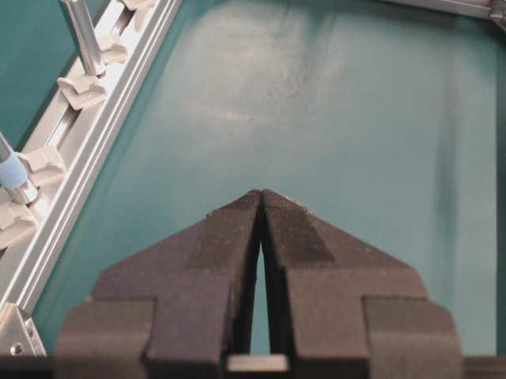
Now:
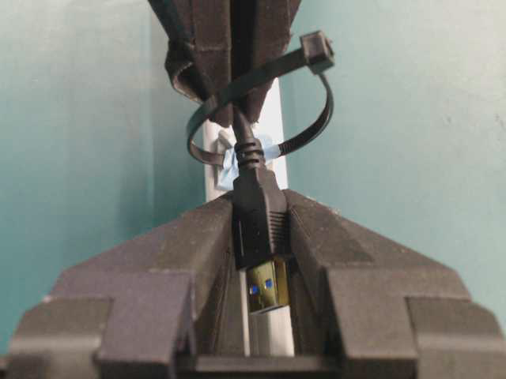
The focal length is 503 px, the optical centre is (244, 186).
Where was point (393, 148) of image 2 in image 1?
out of view
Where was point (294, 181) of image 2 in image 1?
out of view
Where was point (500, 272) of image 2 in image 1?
out of view
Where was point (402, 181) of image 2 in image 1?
out of view
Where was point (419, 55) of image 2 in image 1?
out of view
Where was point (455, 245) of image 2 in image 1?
out of view
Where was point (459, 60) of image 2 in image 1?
out of view
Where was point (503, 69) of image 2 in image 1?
out of view
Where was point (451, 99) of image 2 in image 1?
out of view
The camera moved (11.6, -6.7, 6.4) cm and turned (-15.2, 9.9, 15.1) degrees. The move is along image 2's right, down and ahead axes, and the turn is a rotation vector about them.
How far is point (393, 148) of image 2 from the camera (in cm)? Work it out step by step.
In image 1: out of view, so can't triangulate
Depth ≈ 21.8 cm
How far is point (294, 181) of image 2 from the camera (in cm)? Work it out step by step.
In image 1: out of view, so can't triangulate
Depth ≈ 21.0 cm
